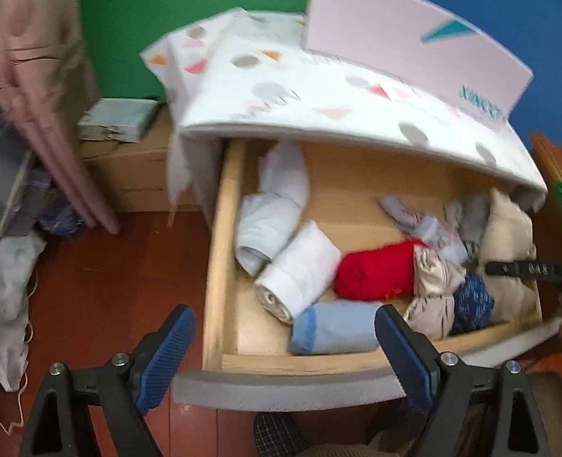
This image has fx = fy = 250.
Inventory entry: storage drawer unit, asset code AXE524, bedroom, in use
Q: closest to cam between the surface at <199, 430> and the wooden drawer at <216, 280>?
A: The wooden drawer at <216, 280>.
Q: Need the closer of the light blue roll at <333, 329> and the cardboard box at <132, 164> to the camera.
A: The light blue roll.
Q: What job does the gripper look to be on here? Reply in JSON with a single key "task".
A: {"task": "sorting or putting away rolled-up clothes in an open drawer"}
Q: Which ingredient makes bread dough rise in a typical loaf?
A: Yeast
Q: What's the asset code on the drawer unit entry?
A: AXE524
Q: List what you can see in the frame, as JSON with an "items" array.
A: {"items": ["open wooden drawer", "rolled fabric items", "patterned tablecloth", "large pale box", "small light box", "cardboard box", "pink fabric", "reddish-brown floor", "gripper fingers"]}
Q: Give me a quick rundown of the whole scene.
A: An open wooden drawer holds several rolled or bundled pieces of fabric in white, red, blue, grey and beige. Above it is a surface covered with a white patterned cloth, with a large pale box on top. Black gripper fingers with blue pads come in from the bottom, over a reddish-brown floor.
